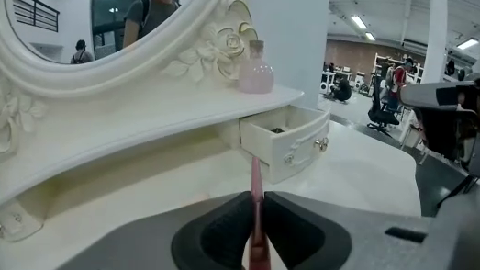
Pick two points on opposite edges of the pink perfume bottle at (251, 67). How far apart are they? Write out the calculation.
Physical size ≈ 6.2 cm
Opposite edges: (240, 67), (271, 67)
Size in the image = 271 − 240 = 31 px
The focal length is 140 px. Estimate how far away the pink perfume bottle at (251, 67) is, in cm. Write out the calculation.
Distance from the camera = focal length × physical size ÷ size in the image = 140 × 6.2 ÷ 31 = 28.0 cm
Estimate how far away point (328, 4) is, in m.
0.495
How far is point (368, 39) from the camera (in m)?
3.023
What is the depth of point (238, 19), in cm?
26.0
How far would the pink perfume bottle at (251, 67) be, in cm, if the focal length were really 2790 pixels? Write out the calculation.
Distance from the camera = focal length × physical size ÷ size in the image = 2790 × 6.2 ÷ 31 = 558.0 cm
